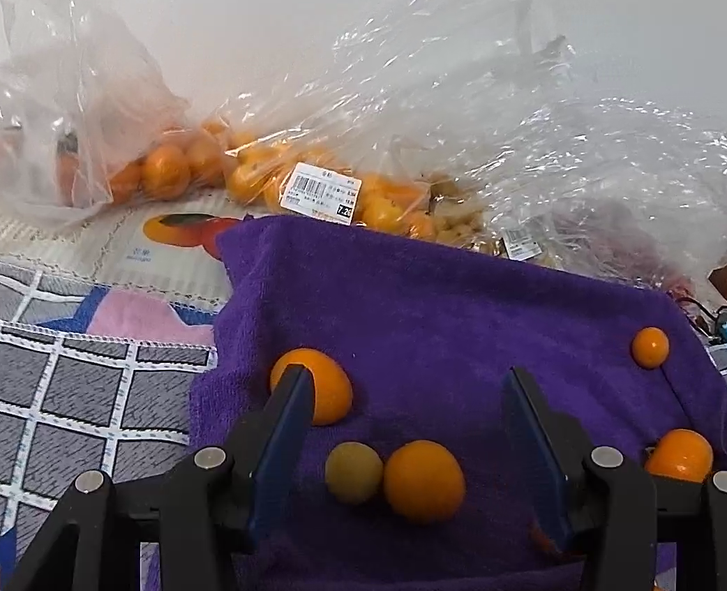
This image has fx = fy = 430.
Query: Is the spot at pixel [418, 368] out past 10 centimetres from the camera? Answer yes or no.
Result: yes
Query: how far away is the spot at pixel [255, 197] from the camera in this shot
[centimetres] Tell me briefly.
Result: It's about 31.1 centimetres away.
Query: depth from camera for the spot at pixel [229, 187]
[centimetres] Tell me briefly.
Result: The spot at pixel [229, 187] sits about 30.9 centimetres away.
Query: Give me the direct distance from the spot at pixel [717, 58] to the spot at pixel [354, 244]. [centimetres] Tell me briefly.
Result: That's roughly 49.0 centimetres.
Query: Need depth of the spot at pixel [568, 111] from the camera. [centimetres] Tell me briefly.
Result: 29.0 centimetres, roughly.
